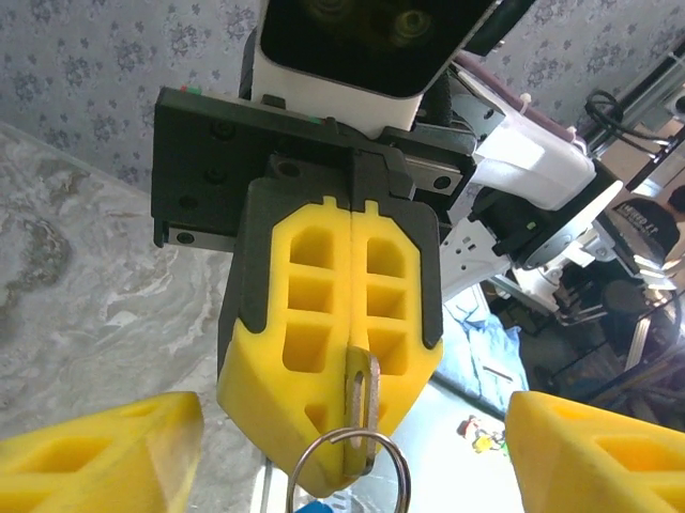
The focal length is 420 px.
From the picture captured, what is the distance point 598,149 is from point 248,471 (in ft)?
2.259

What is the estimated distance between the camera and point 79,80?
0.627 metres

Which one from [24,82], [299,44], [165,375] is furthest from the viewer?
[24,82]

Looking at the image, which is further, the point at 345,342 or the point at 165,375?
the point at 165,375

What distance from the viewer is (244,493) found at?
1.475 feet

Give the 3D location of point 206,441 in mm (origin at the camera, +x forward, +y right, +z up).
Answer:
(462, -157, -205)

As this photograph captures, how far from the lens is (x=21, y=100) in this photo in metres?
0.644

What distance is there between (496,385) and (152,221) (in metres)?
0.716

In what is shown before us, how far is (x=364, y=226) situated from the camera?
106mm

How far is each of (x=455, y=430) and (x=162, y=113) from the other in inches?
29.10

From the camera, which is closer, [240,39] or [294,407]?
[294,407]

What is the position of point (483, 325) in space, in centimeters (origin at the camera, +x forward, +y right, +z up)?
(101.1, 32.7, -16.5)

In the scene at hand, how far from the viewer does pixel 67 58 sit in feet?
1.996

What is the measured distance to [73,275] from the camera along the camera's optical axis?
50.3cm

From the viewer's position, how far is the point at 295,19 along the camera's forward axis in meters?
0.087

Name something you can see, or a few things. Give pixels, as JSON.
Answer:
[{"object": "keyring", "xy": [348, 471]}]

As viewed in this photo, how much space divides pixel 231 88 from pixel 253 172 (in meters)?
0.588

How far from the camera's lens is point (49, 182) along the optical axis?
574mm
